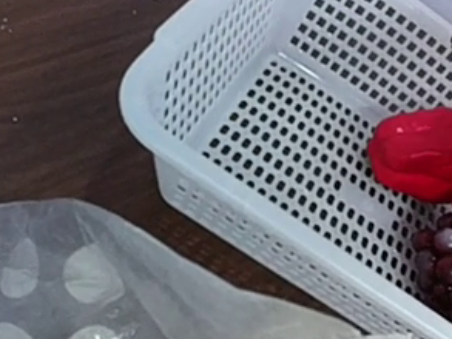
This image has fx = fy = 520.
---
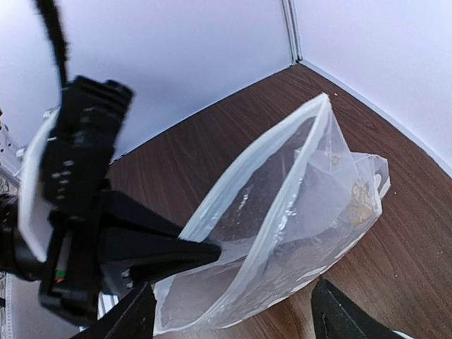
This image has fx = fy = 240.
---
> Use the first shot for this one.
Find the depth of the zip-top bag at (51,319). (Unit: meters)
0.273 metres
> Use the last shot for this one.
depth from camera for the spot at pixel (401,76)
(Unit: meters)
0.392 metres
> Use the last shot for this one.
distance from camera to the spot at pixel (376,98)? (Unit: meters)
0.499 metres
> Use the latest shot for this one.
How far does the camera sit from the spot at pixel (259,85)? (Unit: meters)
0.671 metres
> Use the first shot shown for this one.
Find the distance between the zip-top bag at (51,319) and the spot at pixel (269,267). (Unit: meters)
0.144 metres
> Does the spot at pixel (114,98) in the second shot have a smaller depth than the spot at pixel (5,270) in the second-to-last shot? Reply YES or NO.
YES
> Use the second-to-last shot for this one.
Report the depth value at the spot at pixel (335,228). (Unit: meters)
0.370 metres
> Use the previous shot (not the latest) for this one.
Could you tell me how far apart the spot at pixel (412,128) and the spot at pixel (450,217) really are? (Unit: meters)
0.074 metres
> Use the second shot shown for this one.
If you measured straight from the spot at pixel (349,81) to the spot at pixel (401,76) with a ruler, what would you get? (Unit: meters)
0.183 metres
